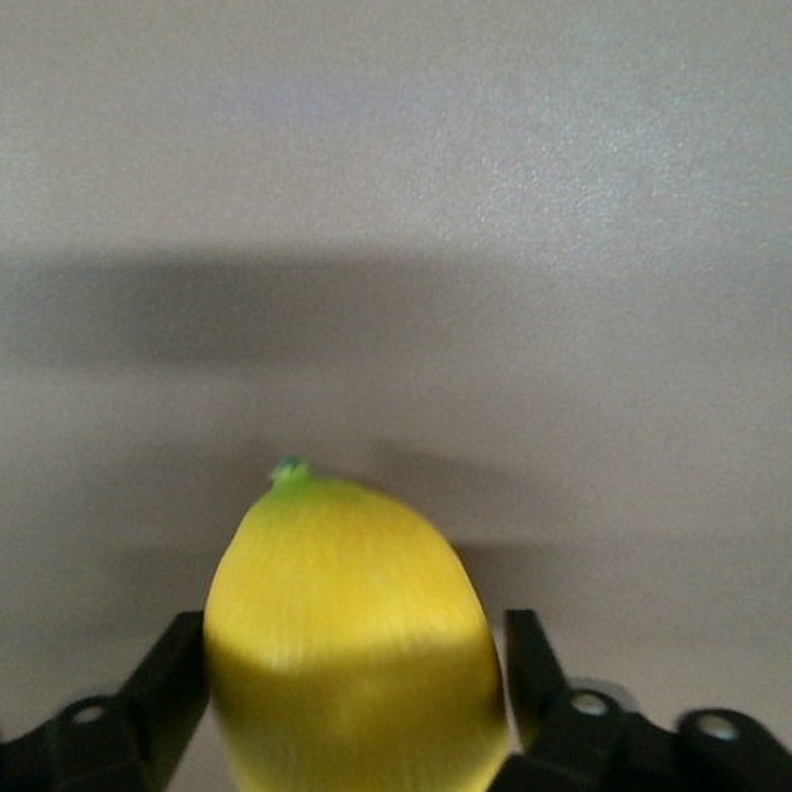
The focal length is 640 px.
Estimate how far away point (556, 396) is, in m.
0.165
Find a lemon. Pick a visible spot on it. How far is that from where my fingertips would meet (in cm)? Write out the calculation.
Where the fingertips would meet: at (358, 631), depth ≈ 16.4 cm
Lemon: at (353, 660), depth ≈ 11.7 cm
Forward = object depth - fingertip depth = 11.7 - 16.4 = -4.7 cm
Right of the fingertips ≈ 0.2 cm
Down from the fingertips ≈ -1.1 cm
Straight-line distance = √(forward² + right² + down²) = √((-4.7)² + 0.2² + (-1.1)²) = 4.8 cm
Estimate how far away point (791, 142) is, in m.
0.150
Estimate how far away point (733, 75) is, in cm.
14.7
